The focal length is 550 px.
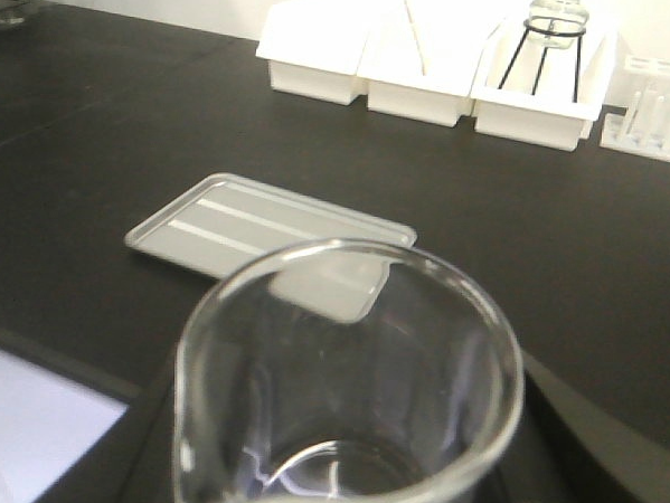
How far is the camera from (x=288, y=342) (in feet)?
0.382

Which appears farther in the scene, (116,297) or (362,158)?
(362,158)

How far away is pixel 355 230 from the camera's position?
0.536 metres

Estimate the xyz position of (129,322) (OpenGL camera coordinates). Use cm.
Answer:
(-15.8, -5.5, -43.3)

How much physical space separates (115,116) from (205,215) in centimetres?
28.6

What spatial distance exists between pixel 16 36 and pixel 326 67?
2.046 feet

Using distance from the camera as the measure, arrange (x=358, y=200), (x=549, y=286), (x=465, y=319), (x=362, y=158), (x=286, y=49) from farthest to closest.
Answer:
(x=286, y=49), (x=362, y=158), (x=358, y=200), (x=549, y=286), (x=465, y=319)

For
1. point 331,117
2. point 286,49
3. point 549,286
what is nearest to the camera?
point 549,286

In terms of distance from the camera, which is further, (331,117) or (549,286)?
(331,117)

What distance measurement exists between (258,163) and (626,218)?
0.408 meters

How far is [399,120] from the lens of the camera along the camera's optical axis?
0.765 meters

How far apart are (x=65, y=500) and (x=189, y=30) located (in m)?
1.138

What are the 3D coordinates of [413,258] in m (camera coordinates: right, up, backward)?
(0.016, -0.002, -0.113)

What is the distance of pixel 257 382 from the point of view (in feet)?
0.366

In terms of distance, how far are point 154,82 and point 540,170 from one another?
1.884 feet

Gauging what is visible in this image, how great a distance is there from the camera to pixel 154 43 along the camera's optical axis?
1.005m

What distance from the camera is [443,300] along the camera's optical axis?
4.31 inches

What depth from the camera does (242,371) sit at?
10.8cm

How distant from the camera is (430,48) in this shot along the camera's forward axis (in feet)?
2.725

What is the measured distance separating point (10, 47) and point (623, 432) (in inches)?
43.97

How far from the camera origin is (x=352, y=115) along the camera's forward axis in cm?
76.9

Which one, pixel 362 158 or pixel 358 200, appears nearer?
pixel 358 200

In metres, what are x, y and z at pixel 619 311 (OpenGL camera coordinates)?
(0.238, -0.050, -0.465)
